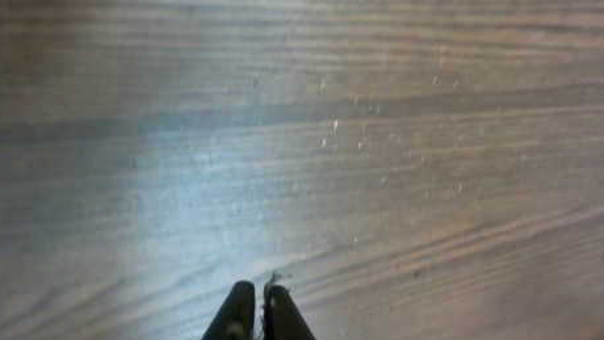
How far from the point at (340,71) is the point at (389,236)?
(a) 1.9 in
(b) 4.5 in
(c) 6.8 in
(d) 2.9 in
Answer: b
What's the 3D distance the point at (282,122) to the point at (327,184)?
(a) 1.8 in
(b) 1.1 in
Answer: a
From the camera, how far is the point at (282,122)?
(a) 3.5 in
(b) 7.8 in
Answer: b
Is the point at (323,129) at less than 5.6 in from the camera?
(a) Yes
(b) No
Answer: b
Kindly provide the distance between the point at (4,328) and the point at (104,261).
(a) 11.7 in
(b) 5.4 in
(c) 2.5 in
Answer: c
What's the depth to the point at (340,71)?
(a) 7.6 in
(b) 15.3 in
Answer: a
